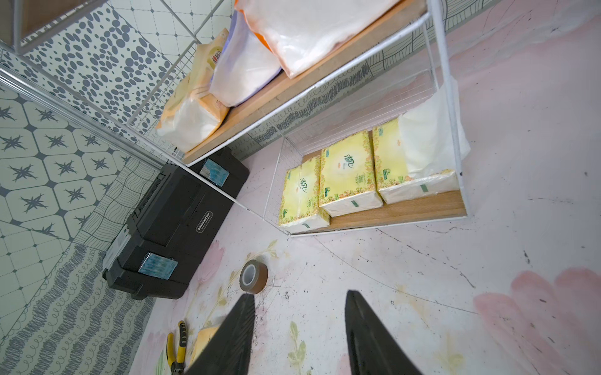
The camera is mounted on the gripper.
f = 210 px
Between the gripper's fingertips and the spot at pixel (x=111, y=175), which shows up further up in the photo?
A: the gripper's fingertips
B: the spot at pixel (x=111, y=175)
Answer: B
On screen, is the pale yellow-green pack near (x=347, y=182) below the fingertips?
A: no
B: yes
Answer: A
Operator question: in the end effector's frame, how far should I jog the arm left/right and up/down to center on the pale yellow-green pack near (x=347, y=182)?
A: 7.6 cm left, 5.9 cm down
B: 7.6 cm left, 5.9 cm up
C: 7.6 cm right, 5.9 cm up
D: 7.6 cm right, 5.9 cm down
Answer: D
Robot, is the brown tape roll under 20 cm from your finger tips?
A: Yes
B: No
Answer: B
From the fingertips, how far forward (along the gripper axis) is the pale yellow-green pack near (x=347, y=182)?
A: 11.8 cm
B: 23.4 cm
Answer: B
